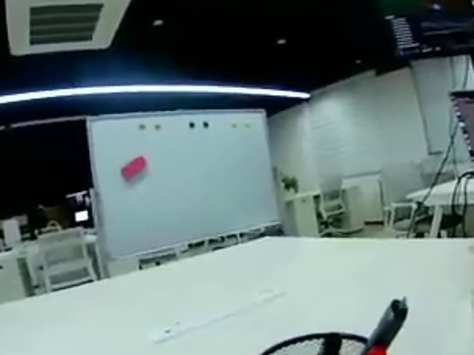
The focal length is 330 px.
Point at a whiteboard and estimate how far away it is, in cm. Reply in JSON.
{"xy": [202, 185], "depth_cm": 146.6}
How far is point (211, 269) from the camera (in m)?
0.960
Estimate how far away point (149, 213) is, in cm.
132.8
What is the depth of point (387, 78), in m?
4.895
